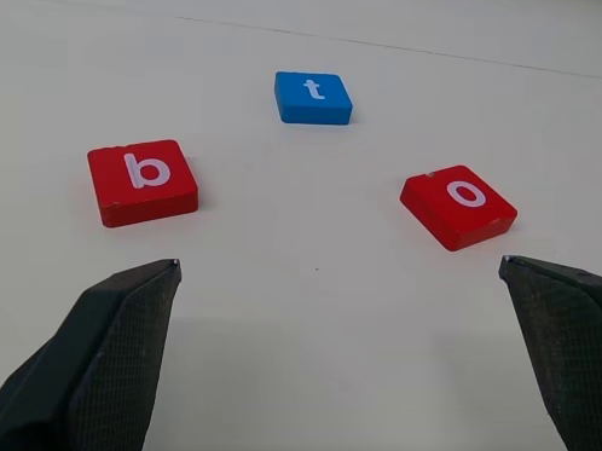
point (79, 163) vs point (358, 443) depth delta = 6 cm
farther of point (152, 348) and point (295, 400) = point (295, 400)
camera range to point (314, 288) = 15 cm
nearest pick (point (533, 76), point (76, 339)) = point (76, 339)
